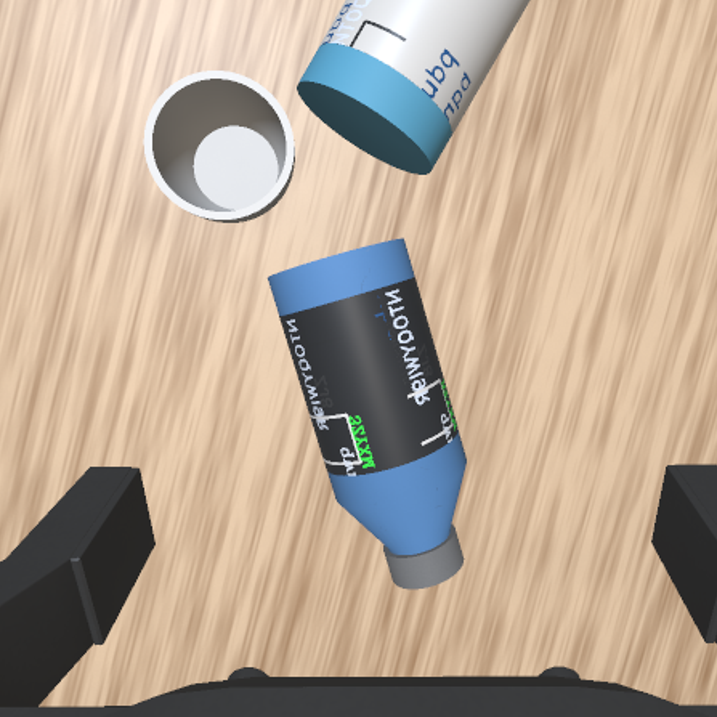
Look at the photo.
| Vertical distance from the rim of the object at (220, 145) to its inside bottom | 3.8 centimetres |
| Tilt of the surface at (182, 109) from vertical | 5° |
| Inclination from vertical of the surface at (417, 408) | 63° |
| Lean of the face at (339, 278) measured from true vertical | 86° |
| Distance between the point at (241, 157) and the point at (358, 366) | 10.3 centimetres |
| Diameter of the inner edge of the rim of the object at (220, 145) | 4.5 centimetres |
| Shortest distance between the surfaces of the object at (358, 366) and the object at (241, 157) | 2.2 centimetres |
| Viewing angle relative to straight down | 7° |
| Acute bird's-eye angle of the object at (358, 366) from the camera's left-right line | 73° |
